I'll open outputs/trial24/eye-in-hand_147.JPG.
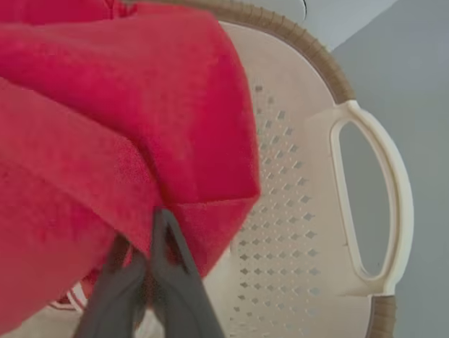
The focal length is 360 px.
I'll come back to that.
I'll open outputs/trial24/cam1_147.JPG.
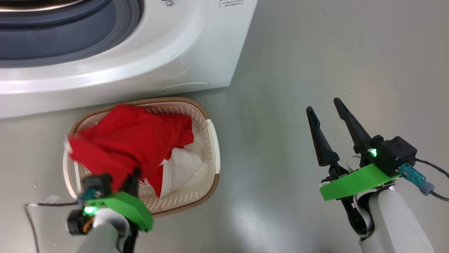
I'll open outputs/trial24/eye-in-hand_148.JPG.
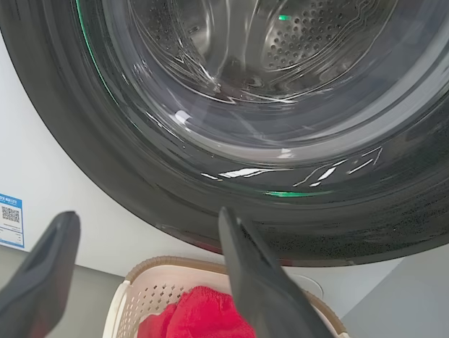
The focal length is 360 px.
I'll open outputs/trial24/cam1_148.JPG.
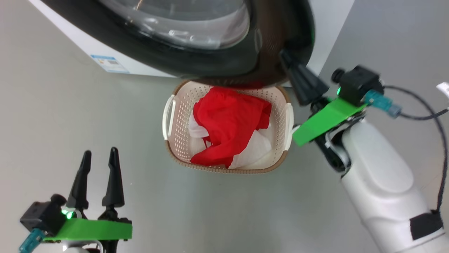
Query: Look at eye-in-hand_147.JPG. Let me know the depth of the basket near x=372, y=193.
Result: 0.399m
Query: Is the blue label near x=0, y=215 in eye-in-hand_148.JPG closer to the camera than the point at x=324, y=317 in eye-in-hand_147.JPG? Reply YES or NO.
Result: NO
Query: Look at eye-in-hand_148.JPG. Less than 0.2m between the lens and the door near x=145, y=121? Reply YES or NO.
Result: NO
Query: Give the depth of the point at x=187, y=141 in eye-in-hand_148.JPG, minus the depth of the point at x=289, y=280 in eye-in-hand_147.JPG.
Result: 0.124m
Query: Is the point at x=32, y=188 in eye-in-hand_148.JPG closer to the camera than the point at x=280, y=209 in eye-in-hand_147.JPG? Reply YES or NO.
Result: NO
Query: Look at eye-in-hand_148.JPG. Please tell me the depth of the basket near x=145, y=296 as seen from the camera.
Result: 0.445m
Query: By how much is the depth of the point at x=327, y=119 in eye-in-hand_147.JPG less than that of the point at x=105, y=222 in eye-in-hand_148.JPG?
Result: 0.236m
